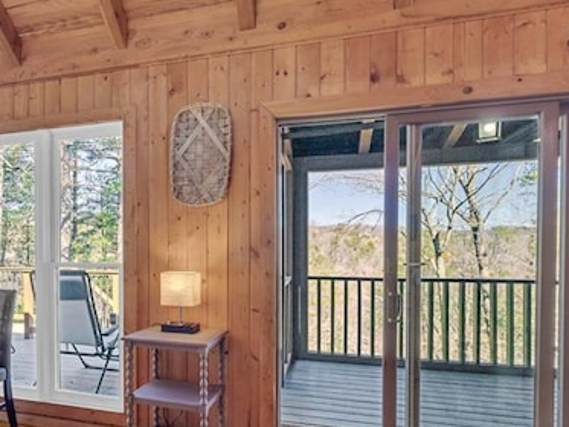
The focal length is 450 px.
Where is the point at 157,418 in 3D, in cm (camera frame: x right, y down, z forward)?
(-83, 134, 273)

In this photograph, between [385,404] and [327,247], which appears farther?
[327,247]

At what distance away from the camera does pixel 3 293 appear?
2892 millimetres

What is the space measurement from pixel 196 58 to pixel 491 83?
1680 millimetres

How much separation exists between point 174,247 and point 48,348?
1.34 meters

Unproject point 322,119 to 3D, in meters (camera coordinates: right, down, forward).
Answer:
(0.21, -0.55, 2.83)

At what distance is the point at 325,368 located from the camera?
4909 mm

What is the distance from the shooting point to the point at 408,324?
8.88 ft

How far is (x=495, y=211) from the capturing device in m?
2.71

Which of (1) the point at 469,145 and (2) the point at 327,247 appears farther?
(2) the point at 327,247

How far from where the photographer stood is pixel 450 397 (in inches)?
106

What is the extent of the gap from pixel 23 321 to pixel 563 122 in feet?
12.6

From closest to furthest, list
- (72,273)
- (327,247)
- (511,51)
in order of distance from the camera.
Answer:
(511,51) → (72,273) → (327,247)

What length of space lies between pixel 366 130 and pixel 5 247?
3.29 m

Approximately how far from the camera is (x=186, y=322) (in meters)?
2.76

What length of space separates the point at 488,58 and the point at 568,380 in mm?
1738

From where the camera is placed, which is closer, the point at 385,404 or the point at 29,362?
the point at 385,404

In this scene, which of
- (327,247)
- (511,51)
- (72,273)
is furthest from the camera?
(327,247)

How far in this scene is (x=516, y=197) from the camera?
269 cm

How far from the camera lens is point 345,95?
2.74 meters

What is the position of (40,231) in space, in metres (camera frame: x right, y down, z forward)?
(-1.83, 0.13, 3.11)

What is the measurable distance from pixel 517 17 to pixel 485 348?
177 centimetres

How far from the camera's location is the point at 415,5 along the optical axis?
8.90 feet
